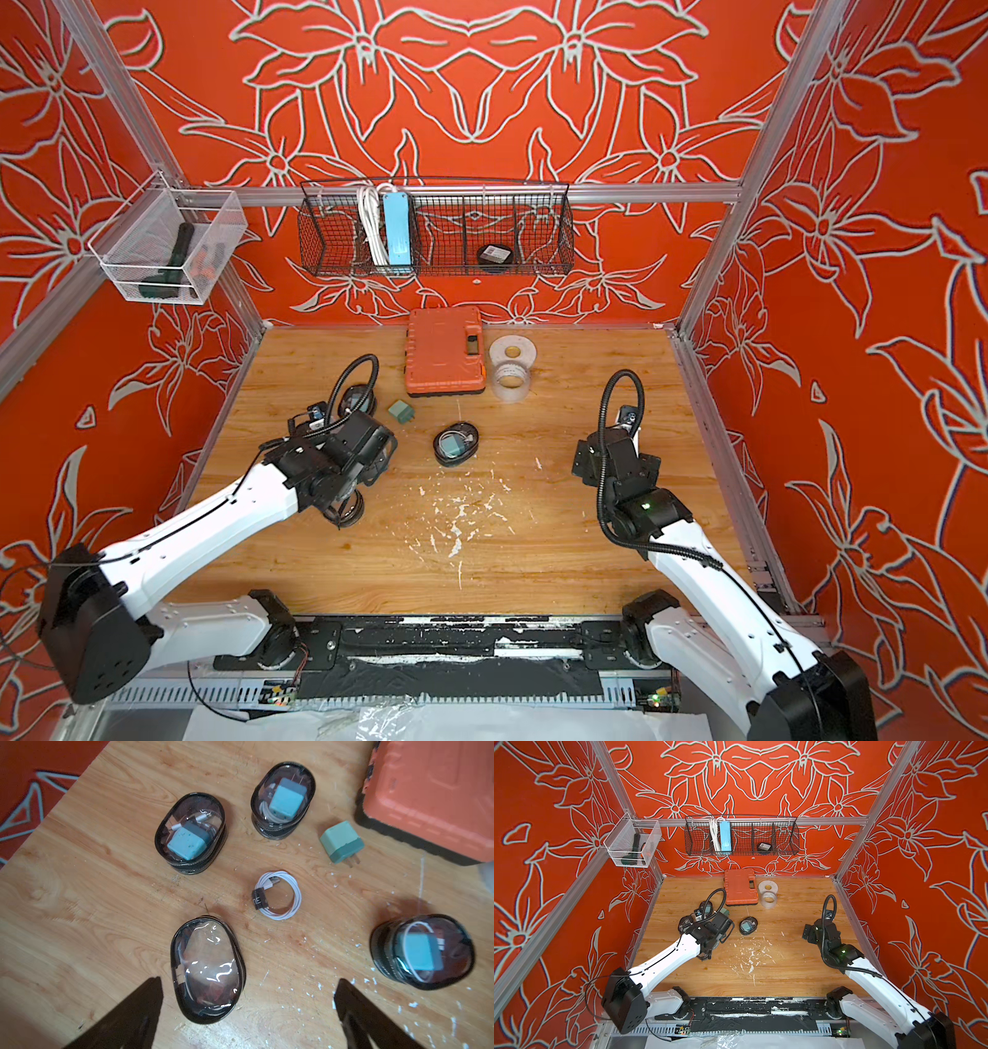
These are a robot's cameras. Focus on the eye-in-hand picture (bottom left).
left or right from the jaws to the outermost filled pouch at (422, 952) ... right
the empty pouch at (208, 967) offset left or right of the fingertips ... 5cm left
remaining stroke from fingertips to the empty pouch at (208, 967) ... 9cm
